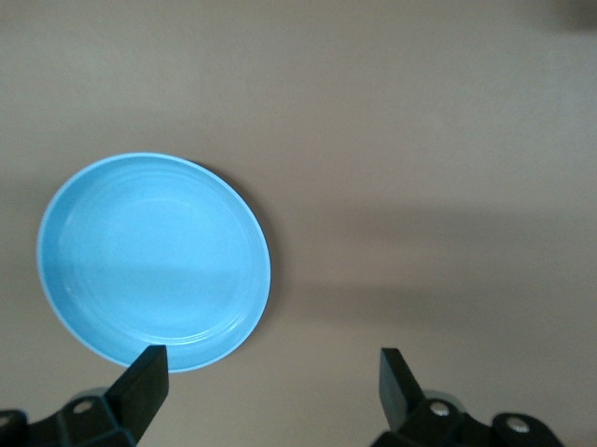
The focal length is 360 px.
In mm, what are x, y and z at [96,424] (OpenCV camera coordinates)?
(-56, 55, 98)

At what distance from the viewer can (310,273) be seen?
13.05 inches

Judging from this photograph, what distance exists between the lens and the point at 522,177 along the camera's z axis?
0.310 metres

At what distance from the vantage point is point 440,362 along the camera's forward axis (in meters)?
0.352

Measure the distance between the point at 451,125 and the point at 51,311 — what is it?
404mm

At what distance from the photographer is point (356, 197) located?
1.034 feet

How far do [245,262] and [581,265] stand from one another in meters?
0.307

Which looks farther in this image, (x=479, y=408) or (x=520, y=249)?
(x=479, y=408)

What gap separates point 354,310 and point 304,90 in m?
0.202

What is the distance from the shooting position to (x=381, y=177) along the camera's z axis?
31.1 centimetres

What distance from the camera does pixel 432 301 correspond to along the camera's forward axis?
1.105 ft

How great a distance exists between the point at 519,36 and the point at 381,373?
29.0 cm

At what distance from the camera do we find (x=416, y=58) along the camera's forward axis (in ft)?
0.947

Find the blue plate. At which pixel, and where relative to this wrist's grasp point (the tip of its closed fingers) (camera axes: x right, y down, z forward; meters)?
(153, 259), offset (-0.123, -0.028, 0.163)

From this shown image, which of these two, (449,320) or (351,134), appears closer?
(351,134)

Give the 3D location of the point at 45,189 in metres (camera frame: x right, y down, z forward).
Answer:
(-0.226, -0.031, 0.316)

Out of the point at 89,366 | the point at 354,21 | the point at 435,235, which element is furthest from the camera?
the point at 89,366

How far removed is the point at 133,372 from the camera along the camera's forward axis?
0.410 feet
